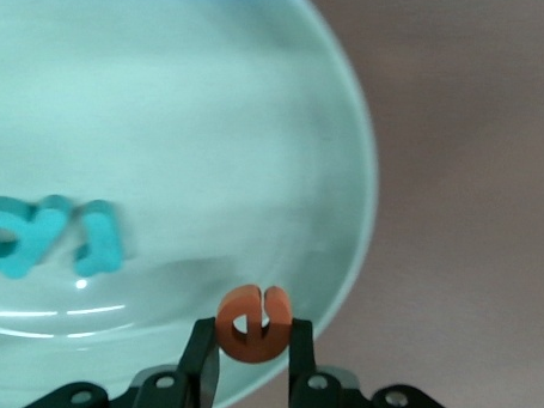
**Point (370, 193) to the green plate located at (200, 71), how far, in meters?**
I'd say 0.065 m.

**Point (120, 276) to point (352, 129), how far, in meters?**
I'd say 0.098 m.

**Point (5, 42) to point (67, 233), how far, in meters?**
I'd say 0.063 m.

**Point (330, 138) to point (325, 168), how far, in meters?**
I'd say 0.012 m.

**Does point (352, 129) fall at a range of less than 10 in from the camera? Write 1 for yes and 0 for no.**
1

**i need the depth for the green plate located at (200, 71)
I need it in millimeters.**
I'd estimate 135 mm.

